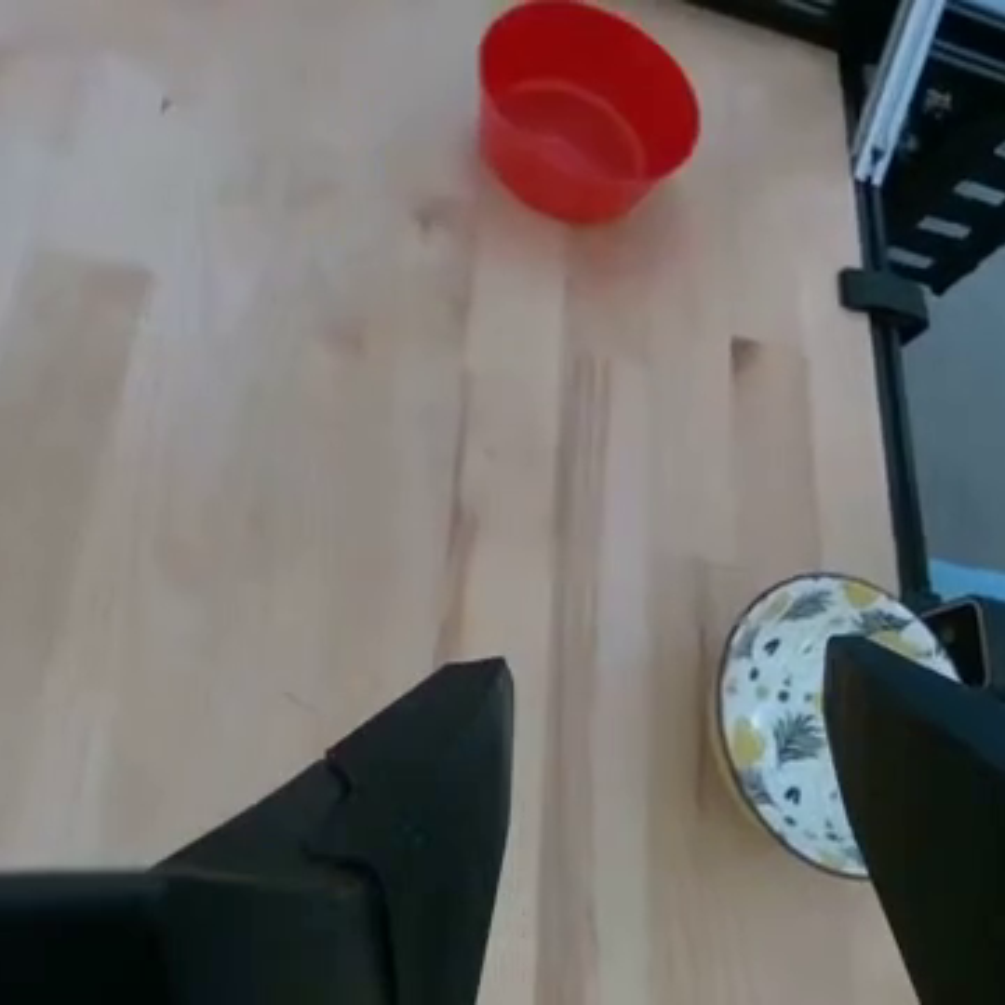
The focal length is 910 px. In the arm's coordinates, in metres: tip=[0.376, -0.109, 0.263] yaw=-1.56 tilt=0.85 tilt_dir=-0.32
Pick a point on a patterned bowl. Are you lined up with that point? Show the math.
Patterned bowl: pixel (822, 604)
Spot straight below the gripper: (355, 850)
Offset right in the picture ≈ 0.179 m
Offset up in the picture ≈ 0.102 m
Picture right, in the arm's axes = (cos(yaw), sin(yaw)) = (cos(-1.56), sin(-1.56)) = (0.011, -1.000)
Picture up, in the arm's axes = (-sin(yaw), cos(yaw)) = (1.000, 0.011)
Move = offset right · picture right + offset up · picture up = 0.179 · (0.011, -1.000) + 0.102 · (1.000, 0.011) = (0.104, -0.178) m
Target = tip + move = (0.376, -0.109) + (0.104, -0.178) = (0.480, -0.287) m
Distance to move = √(0.104² + (-0.178)²) = 0.206 m
Lined up (within 0.02 m)? 0.206 ≥ 0.02, so no
